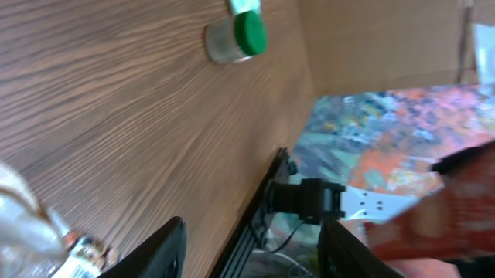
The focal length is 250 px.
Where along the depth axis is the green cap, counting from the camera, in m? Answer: 0.373 meters
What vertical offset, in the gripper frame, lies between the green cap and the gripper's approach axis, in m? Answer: up by 0.053 meters
